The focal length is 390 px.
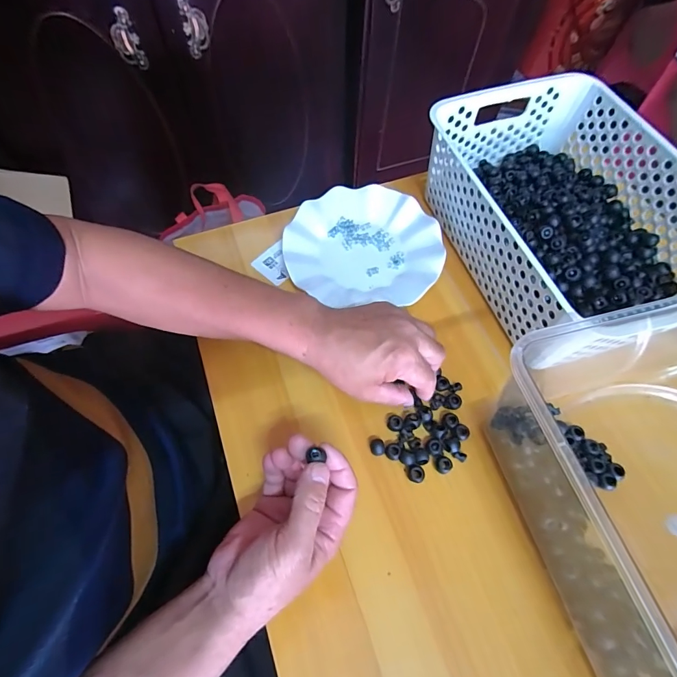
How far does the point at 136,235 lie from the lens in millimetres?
338

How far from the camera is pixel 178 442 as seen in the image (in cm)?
42.7

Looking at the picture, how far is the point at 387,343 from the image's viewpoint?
12.84 inches

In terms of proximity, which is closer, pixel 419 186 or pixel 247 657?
pixel 247 657

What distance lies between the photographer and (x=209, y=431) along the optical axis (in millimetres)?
437

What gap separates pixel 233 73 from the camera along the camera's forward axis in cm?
75.6

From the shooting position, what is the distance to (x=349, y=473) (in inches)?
12.07

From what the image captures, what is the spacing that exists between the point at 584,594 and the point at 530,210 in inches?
14.40

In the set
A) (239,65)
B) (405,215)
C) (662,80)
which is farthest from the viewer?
(662,80)

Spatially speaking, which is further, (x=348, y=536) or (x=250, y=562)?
(x=348, y=536)

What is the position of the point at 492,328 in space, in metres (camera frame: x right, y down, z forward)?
(0.169, -0.011, 0.443)

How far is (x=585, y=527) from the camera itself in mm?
335

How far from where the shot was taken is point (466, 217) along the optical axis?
16.84 inches

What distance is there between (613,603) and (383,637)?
0.17 meters

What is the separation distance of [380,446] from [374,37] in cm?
76.8

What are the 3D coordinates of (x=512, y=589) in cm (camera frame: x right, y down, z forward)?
(14.4, 21.0, 33.1)

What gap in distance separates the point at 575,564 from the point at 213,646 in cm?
26.9

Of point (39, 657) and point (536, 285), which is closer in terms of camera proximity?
point (39, 657)

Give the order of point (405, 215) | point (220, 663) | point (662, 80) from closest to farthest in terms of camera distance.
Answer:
point (220, 663), point (405, 215), point (662, 80)

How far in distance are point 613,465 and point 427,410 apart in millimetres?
169

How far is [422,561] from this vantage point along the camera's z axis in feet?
1.11

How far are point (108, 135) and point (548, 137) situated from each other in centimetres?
82.2

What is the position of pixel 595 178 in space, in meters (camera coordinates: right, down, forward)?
(0.301, -0.187, 0.480)
